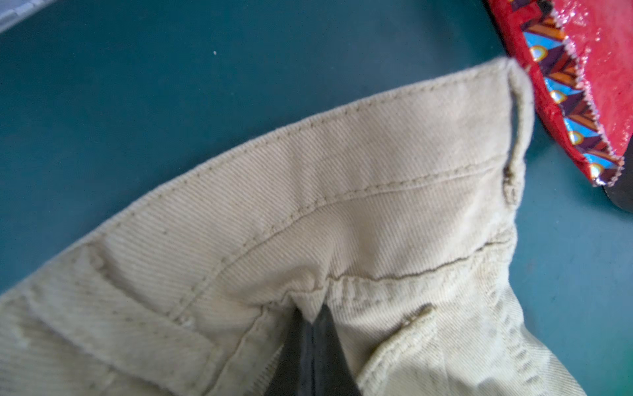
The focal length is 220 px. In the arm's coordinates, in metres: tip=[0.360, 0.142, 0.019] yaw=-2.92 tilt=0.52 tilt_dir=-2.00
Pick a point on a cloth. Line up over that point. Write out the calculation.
Cloth: at (357, 212)
Going straight down, the gripper lands at: (308, 307)
Offset right in the picture ≈ 0.019 m
Offset up in the picture ≈ 0.042 m
Picture right, in the arm's axes = (cos(yaw), sin(yaw)) = (cos(-2.92), sin(-2.92)) = (-0.976, -0.220)
Picture up, in the arm's axes = (-sin(yaw), cos(yaw)) = (0.220, -0.976)
Move = offset right × picture right + offset up × picture up = 0.019 × (-0.976, -0.220) + 0.042 × (0.220, -0.976) = (-0.009, -0.045) m
Goal = tip + move = (0.360, 0.142) + (-0.009, -0.045) = (0.351, 0.097) m
Distance to move = √((-0.009)² + (-0.045)²) = 0.046 m
Lined up before moving (within 0.02 m)? 0.046 ≥ 0.02, so no
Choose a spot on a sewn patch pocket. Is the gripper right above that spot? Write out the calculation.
Sewn patch pocket: at (405, 369)
Going straight down, the gripper lands at: (308, 307)
Offset right in the picture ≈ 0.048 m
Offset up in the picture ≈ -0.033 m
Picture right, in the arm's axes = (cos(yaw), sin(yaw)) = (cos(-2.92), sin(-2.92)) = (-0.976, -0.220)
Picture up, in the arm's axes = (-sin(yaw), cos(yaw)) = (0.220, -0.976)
Move = offset right × picture right + offset up × picture up = 0.048 × (-0.976, -0.220) + (-0.033) × (0.220, -0.976) = (-0.054, 0.022) m
Goal = tip + move = (0.360, 0.142) + (-0.054, 0.022) = (0.306, 0.164) m
Distance to move = √((-0.054)² + 0.022²) = 0.058 m
Lined up (within 0.02 m)? 0.058 ≥ 0.02, so no
